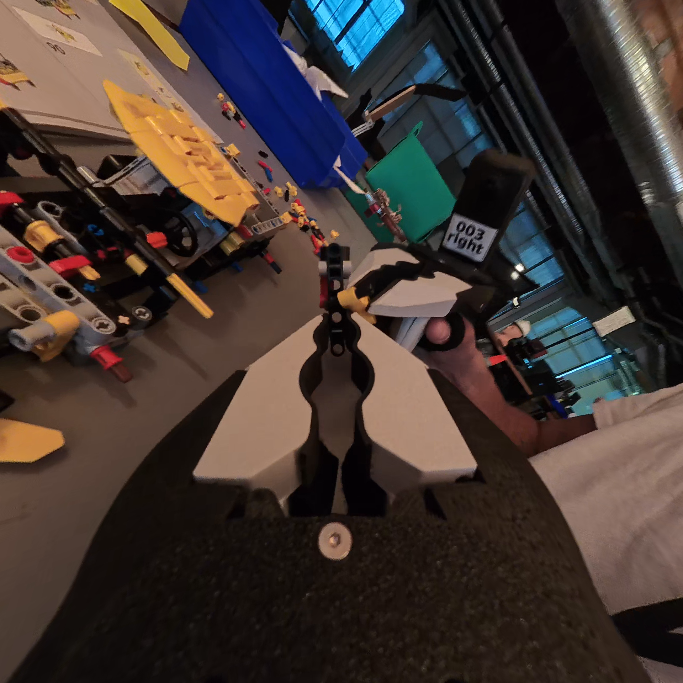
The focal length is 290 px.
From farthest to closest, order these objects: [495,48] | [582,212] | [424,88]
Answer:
1. [582,212]
2. [495,48]
3. [424,88]

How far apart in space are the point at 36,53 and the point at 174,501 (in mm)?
288

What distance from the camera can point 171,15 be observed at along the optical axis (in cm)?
41.8

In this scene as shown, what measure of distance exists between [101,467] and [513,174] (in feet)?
0.931

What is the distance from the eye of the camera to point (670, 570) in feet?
0.626

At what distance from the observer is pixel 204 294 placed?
0.188m

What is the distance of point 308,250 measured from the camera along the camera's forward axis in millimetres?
363

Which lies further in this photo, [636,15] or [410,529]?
[636,15]

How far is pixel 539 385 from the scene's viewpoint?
3640 millimetres

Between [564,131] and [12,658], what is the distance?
6.254 metres

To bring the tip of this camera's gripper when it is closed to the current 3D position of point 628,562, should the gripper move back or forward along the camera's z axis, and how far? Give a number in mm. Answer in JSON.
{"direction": "forward", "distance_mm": 51}

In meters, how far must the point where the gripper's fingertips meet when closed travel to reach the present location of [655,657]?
0.266

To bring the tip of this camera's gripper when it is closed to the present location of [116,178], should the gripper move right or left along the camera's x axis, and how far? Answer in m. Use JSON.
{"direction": "left", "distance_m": 0.120}

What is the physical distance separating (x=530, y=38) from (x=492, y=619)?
19.964 feet

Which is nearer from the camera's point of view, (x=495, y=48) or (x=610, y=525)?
(x=610, y=525)

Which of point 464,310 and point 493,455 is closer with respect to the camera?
point 493,455

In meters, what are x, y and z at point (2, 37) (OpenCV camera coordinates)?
(-0.193, -0.174, 0.163)

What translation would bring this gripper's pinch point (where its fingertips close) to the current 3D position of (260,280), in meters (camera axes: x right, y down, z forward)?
(-0.069, -0.038, 0.094)

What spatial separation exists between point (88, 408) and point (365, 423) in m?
0.111

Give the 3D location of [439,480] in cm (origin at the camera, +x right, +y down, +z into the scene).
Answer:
(2.2, 3.1, 6.4)

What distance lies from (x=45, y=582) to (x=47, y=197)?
149mm

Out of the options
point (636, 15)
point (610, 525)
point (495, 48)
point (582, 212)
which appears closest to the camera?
point (610, 525)

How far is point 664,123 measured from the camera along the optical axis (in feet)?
8.136

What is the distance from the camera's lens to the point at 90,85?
20.1cm

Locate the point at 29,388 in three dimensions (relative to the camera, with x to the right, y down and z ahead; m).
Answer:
(-0.111, 0.017, 0.102)

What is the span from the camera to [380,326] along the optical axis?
0.187 metres

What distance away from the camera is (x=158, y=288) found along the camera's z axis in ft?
0.415
